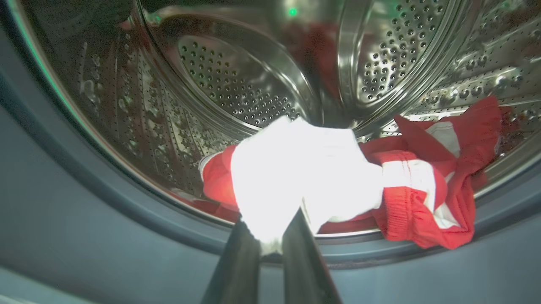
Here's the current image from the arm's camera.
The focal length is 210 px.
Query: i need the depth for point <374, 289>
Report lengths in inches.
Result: Maybe 6.0 in.
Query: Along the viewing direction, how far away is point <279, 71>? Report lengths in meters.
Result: 0.387 m.
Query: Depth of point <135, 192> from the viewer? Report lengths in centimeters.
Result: Somewhere near 16.8 cm.
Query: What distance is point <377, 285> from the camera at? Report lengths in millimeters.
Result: 153 mm from the camera.
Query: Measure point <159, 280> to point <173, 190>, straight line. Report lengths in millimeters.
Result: Close to 81 mm.
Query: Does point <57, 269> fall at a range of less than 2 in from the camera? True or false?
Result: false
